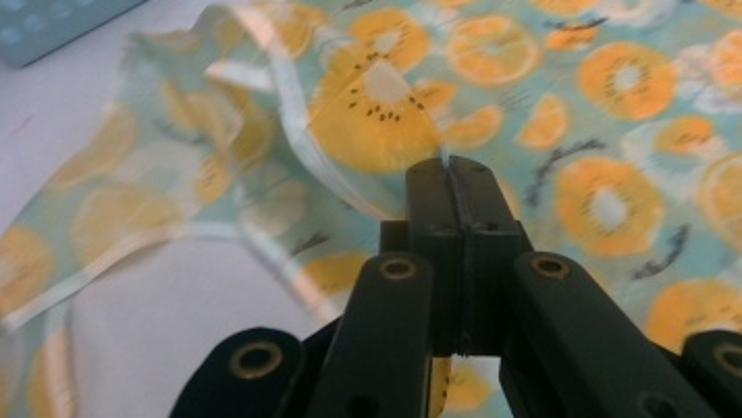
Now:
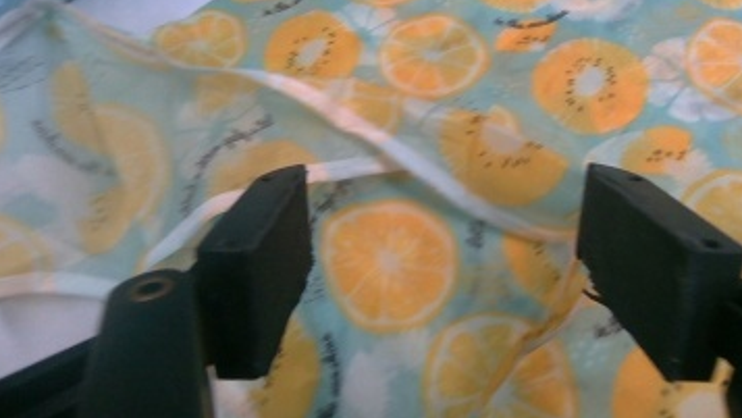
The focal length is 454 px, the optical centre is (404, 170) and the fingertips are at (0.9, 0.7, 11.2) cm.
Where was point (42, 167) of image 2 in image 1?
[164, 148]
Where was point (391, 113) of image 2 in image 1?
[459, 96]
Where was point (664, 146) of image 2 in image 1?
[690, 132]
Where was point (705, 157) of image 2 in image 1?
[724, 141]
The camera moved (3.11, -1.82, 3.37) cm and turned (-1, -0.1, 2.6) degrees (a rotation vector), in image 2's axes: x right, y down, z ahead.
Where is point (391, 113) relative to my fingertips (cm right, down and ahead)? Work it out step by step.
Same point in image 1: (459, 96)
Lens distortion: small
Corrected for the turn = (459, 96) rotated by (1, 0.1, -2.6) degrees = (456, 85)
Parallax in x = 456 - 391 = 65 px
Pixels from centre = 456 - 404 = 52 px
Depth = (focal length * move right - pixels from centre * move ahead) / parallax = (454 * 3.11 - 52 * 3.37) / 65 = (1411.94 - 175.24) / 65 = 1236.7 / 65 = 19.0 cm
Right of the camera = (x - centre x) * depth / focal length = (391 - 404) * 19.0 / 454 = -0.5 cm
Down from the camera = (y - centre y) * depth / focal length = (113 - 170) * 19.0 / 454 = -2.4 cm
Offset = (right, down, depth) - fingertips = (-0.5, -2.4, 19.0) - (0.9, 0.7, 11.2) = (-1.4, -3.1, 7.8) cm
Would the fingertips close on that exact spot? no
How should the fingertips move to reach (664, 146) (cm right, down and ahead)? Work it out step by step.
Same point in image 1: (690, 132)
Lens distortion: small
Corrected for the turn = (690, 132) rotated by (1, 0.1, -2.6) degrees = (689, 111)
Parallax in y = 111 - 146 = -35 px
Pixels from centre = 111 - 170 = -59 px
Depth = (focal length * move down - pixels from centre * move ahead) / parallax = (454 * (-1.82) - (-59) * 3.37) / (-35) = (-826.28 - (-198.83)) / (-35) = -627.45 / (-35) = 17.9 cm
Right of the camera = (x - centre x) * depth / focal length = (664 - 404) * 17.9 / 454 = 10.3 cm
Down from the camera = (y - centre y) * depth / focal length = (146 - 170) * 17.9 / 454 = -0.9 cm
Offset = (right, down, depth) - fingertips = (10.3, -0.9, 17.9) - (0.9, 0.7, 11.2) = (9.4, -1.6, 6.7) cm
Would the fingertips close on that exact spot? no
